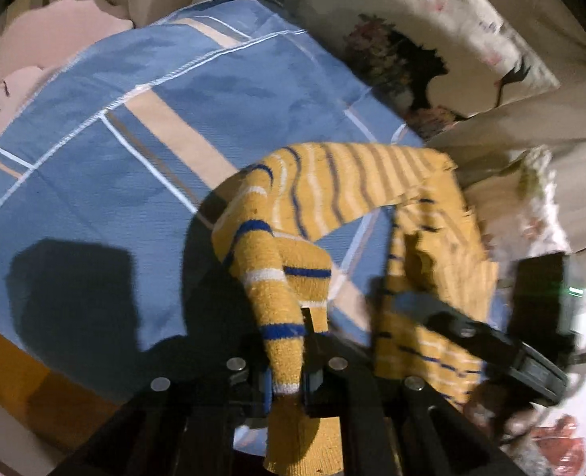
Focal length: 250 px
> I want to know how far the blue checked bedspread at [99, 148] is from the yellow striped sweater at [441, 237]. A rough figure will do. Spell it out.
thirty-five centimetres
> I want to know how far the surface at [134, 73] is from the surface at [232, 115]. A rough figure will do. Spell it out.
nine centimetres
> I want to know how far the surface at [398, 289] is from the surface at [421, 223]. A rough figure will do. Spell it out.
eleven centimetres
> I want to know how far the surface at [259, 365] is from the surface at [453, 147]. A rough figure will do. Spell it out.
fifty-six centimetres
